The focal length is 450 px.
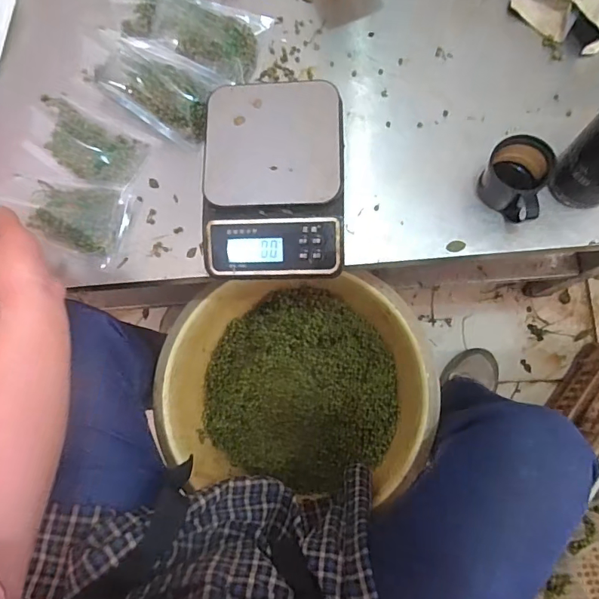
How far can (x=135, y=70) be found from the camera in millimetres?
515

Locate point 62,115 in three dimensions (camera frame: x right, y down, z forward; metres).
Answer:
(-0.287, -0.223, 0.540)

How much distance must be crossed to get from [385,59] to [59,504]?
60.7 centimetres

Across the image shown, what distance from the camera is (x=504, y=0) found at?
54.7cm

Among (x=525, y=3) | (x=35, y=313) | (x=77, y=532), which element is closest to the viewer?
(x=35, y=313)

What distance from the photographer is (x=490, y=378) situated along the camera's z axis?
0.87 meters

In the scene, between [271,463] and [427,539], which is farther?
[271,463]

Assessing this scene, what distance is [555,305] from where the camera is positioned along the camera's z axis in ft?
3.02

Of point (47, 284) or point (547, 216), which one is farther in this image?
point (547, 216)

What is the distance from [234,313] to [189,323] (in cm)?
9.3

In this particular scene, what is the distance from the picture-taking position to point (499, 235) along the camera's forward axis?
0.48m

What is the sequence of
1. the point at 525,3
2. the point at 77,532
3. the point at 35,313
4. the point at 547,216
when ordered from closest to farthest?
the point at 35,313, the point at 77,532, the point at 547,216, the point at 525,3

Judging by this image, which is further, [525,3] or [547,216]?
[525,3]

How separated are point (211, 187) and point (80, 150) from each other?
0.18 meters

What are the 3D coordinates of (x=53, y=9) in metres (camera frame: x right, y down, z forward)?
(-0.348, -0.411, 0.632)

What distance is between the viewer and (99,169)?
0.53 m

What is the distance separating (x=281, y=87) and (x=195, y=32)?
5.55 inches

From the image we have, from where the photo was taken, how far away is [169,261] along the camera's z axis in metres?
0.52

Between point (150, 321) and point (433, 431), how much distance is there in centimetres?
67.0

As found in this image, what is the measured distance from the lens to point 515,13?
0.55 m

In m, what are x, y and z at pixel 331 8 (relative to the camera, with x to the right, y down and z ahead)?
(0.041, -0.370, 0.568)

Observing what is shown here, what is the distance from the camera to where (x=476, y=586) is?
39.7 centimetres

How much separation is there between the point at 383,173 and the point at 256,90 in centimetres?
16.9
